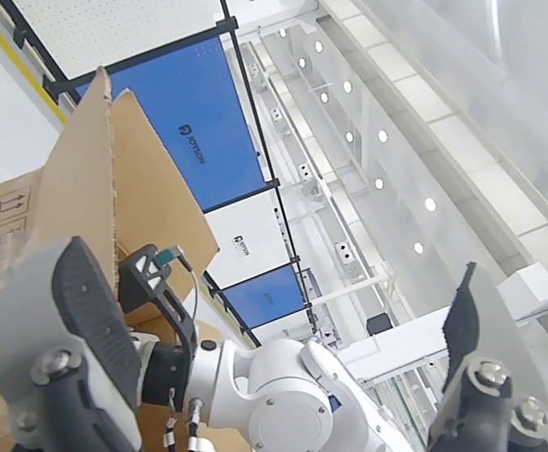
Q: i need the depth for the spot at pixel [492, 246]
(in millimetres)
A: Approximately 6680 mm.
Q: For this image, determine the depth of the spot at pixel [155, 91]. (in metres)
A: The spot at pixel [155, 91] sits about 2.474 m away.
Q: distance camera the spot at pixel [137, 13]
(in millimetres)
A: It's roughly 2112 mm from the lens.
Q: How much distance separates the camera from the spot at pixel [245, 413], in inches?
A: The depth is 12.6 in.
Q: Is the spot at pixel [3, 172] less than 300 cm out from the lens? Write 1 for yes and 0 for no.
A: 1
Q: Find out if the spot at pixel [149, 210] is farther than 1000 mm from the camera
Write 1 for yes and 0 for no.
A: 0
